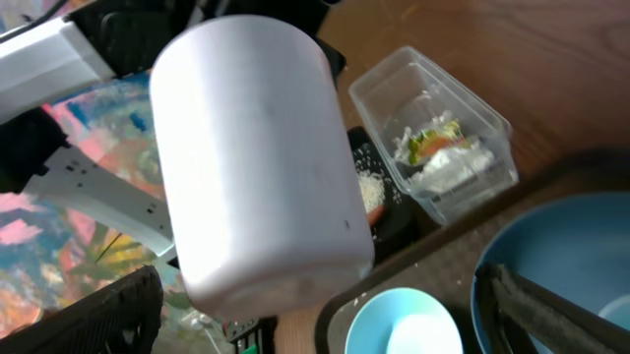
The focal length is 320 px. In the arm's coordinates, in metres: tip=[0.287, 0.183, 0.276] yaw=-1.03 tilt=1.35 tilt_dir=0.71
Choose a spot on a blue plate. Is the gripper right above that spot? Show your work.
Blue plate: at (563, 246)
Where the gripper would land: (311, 292)
Gap right in the picture ≈ 0.095 m
Gap up in the picture ≈ 0.138 m
Picture right, in the arm's axes = (cos(yaw), sin(yaw)) = (cos(-1.03), sin(-1.03)) = (0.515, -0.857)
Picture up, in the arm's axes = (-sin(yaw), cos(yaw)) = (0.857, 0.515)
Move = gap right × picture right + gap up × picture up = 0.095 × (0.515, -0.857) + 0.138 × (0.857, 0.515) = (0.167, -0.010) m
Target = tip + move = (0.287, 0.183) + (0.167, -0.010) = (0.454, 0.173) m
Distance to move = √(0.167² + (-0.010)²) = 0.167 m
Lined up (within 0.02 m)? 0.167 ≥ 0.02, so no
